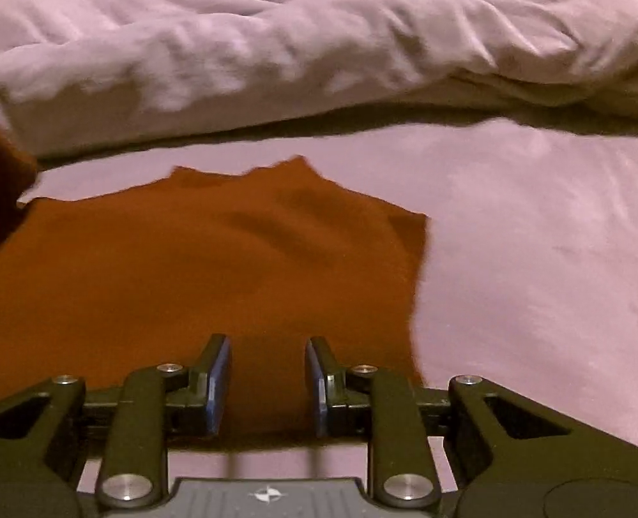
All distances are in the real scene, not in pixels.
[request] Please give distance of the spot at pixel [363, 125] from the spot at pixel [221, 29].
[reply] 18.6 cm.
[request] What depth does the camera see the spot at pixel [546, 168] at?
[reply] 38.9 cm.
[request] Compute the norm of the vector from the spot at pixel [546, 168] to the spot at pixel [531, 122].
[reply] 11.8 cm.
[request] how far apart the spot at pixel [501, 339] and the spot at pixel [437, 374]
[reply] 4.3 cm.
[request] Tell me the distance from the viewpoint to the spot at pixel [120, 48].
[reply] 43.7 cm.
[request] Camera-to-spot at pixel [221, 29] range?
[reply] 46.3 cm.
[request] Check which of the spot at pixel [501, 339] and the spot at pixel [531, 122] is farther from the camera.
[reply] The spot at pixel [531, 122].
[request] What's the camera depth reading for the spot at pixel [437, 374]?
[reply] 21.6 cm.
